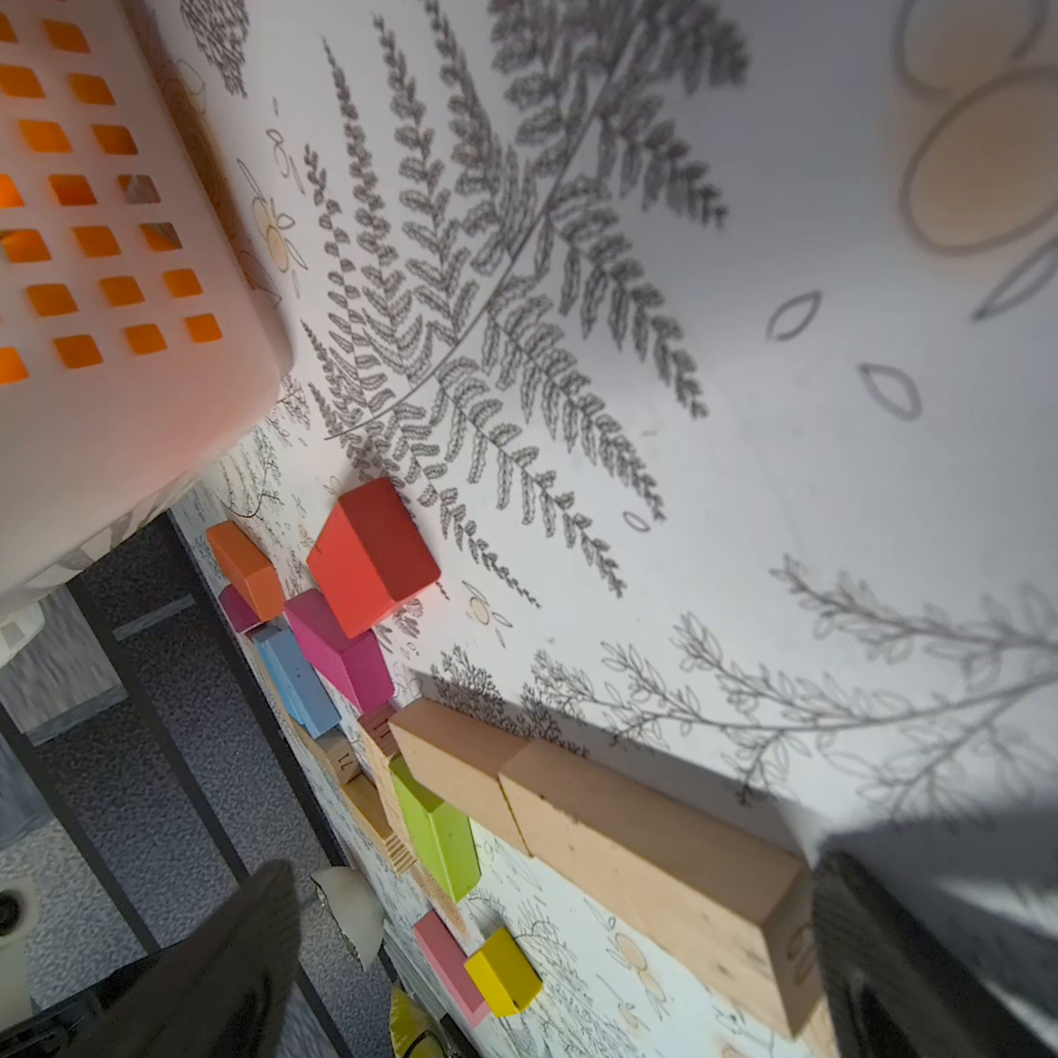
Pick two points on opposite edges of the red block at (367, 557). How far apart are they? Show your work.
Actual size ≈ 3.0 cm
Edges: (337, 503), (396, 609)
Apparent size = √((396 - 337)² + (609 - 503)²) = 121 px
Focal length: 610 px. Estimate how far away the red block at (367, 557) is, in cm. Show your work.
Depth = focal length × actual size / apparent size = 610 × 3.0 / 121 = 15.1 cm
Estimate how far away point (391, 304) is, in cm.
12.7
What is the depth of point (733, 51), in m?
0.061
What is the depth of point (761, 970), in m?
0.100
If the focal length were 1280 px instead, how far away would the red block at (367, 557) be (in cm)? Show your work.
Depth = focal length × actual size / apparent size = 1280 × 3.0 / 121 = 31.7 cm
